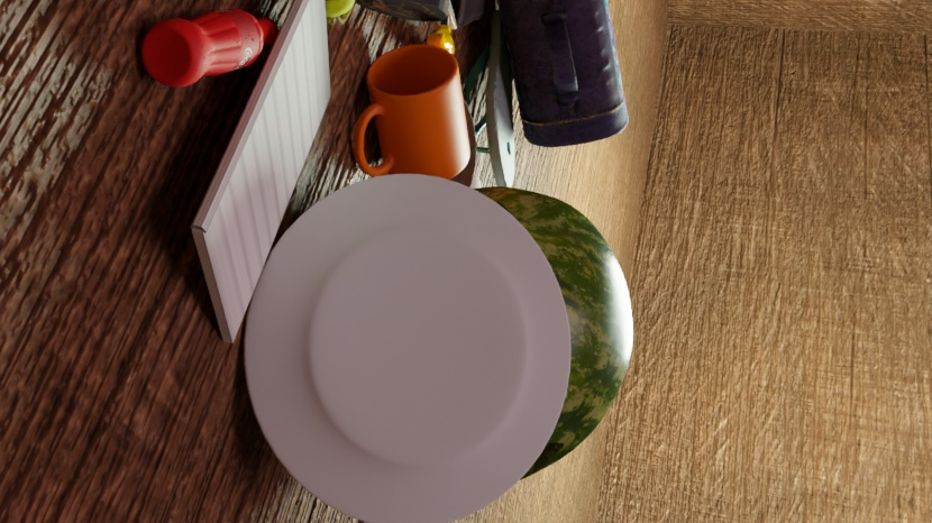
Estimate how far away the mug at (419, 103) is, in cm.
87.5
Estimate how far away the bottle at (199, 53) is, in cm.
59.5
